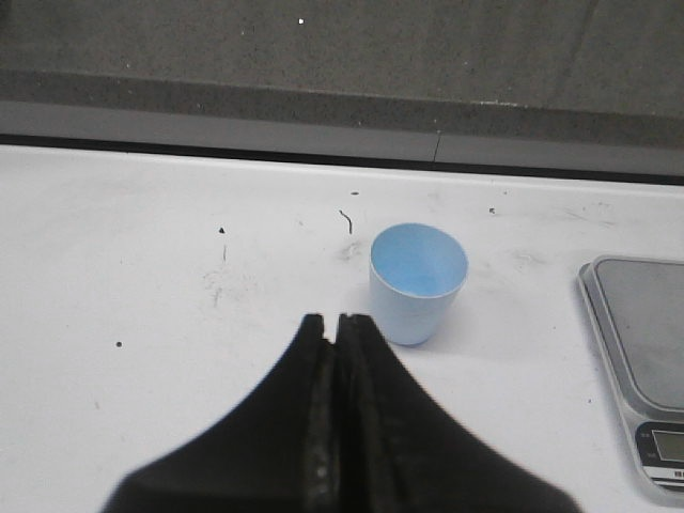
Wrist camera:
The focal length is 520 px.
### Planning a pinch grasp on the pale-blue cup: how wide is it?
0.072m

### Quick check: how far is the pale-blue cup at (419, 262) from the silver scale at (633, 296)?
0.178m

